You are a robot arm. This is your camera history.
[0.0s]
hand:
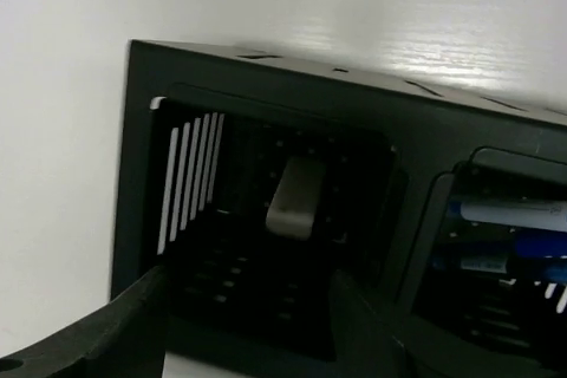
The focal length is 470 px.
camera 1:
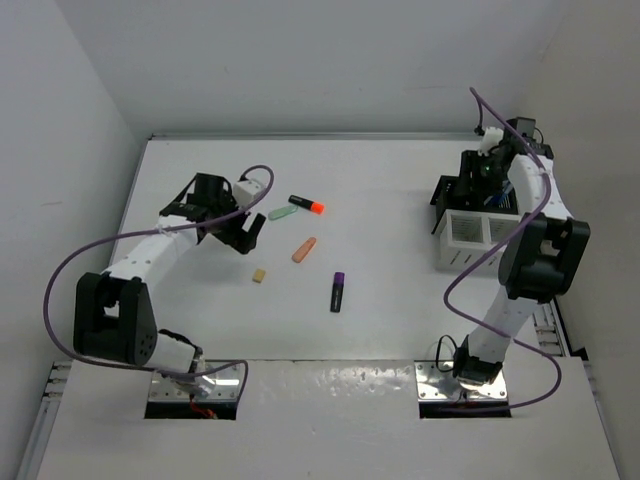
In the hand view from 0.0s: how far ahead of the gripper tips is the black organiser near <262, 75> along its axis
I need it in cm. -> About 3.6 centimetres
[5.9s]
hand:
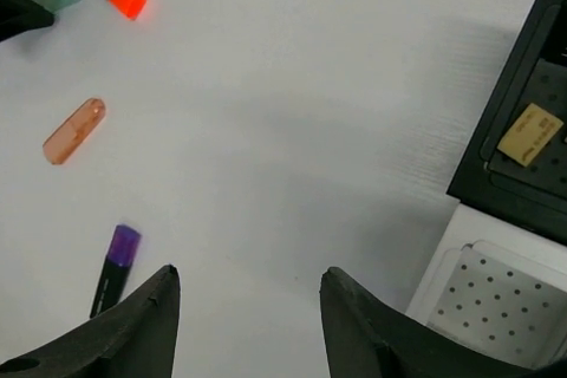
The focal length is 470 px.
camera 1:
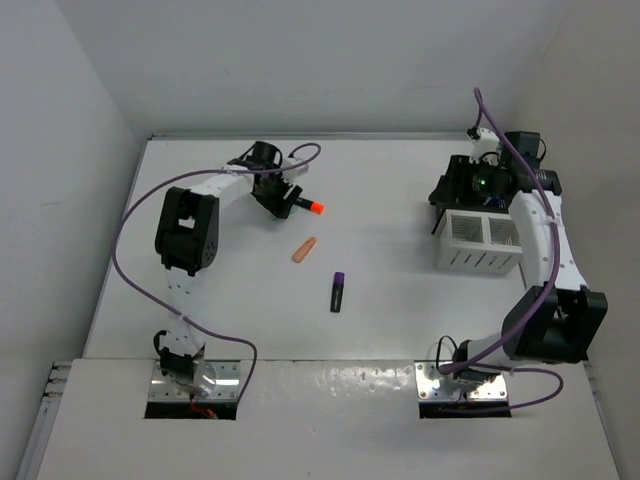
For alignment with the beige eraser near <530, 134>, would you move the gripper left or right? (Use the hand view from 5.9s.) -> Right
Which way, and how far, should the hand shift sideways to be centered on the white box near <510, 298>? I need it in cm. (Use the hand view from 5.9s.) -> 16.5 centimetres right
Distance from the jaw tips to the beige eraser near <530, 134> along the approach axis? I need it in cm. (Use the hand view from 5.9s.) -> About 13.0 centimetres
